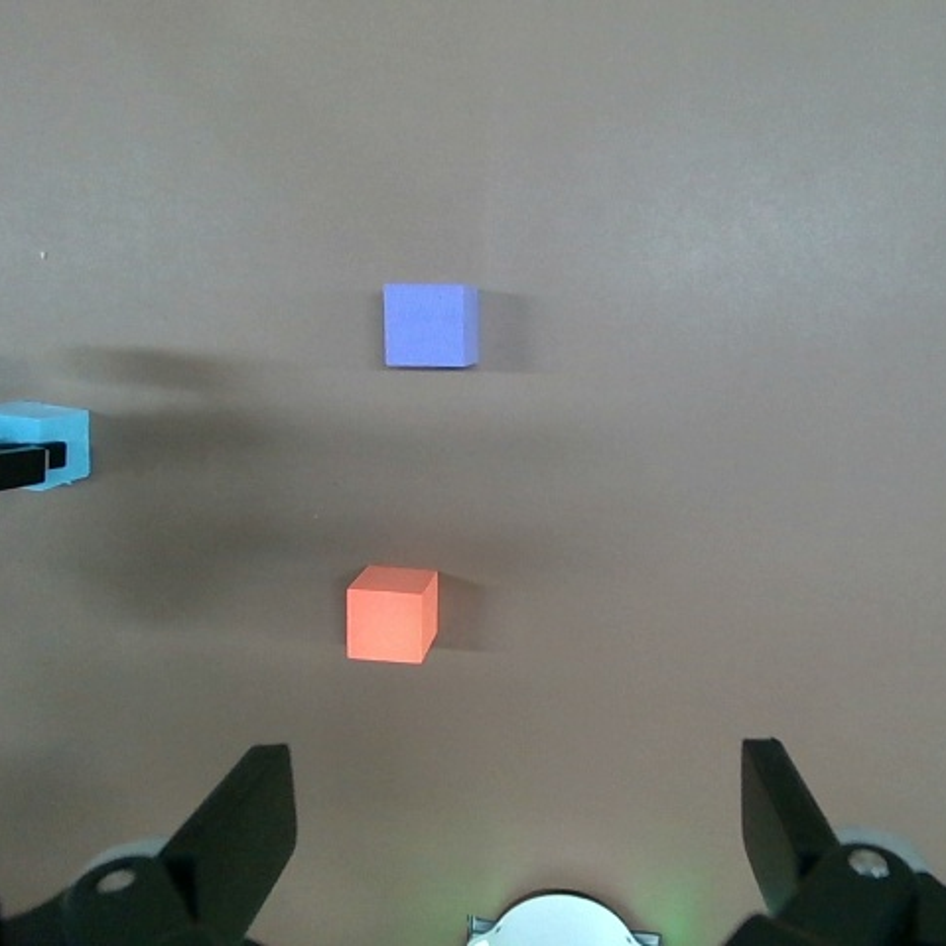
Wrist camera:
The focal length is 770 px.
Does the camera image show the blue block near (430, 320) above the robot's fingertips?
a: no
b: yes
b: yes
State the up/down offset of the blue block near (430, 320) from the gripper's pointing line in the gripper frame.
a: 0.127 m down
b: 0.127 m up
b: 0.127 m up
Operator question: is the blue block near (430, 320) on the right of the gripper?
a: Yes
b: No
b: No
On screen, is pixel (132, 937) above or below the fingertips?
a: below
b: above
a: below
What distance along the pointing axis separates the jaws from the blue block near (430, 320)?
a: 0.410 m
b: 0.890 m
a: 0.410 m
